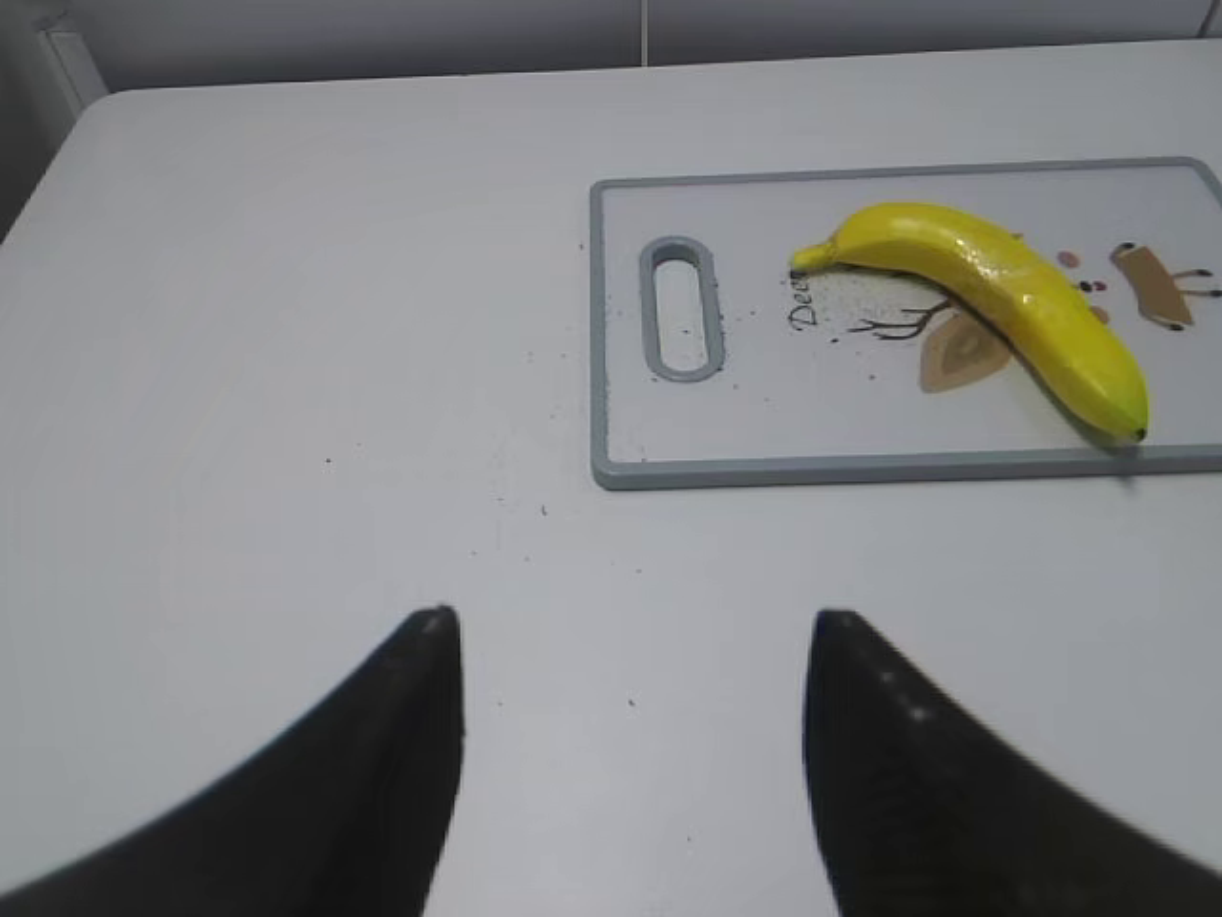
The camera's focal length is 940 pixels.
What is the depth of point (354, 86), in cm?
64.0
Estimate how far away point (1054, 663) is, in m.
0.36
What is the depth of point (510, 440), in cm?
43.6
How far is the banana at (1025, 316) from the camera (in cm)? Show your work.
Real span ≈ 16.0 cm
Endpoints: (845, 222), (1143, 378)
Span in pixels = √((1143 - 845)² + (378 - 222)²) = 336 px
Depth = focal length × real span / span in pixels = 940 × 16.0 / 336 = 44.8 cm
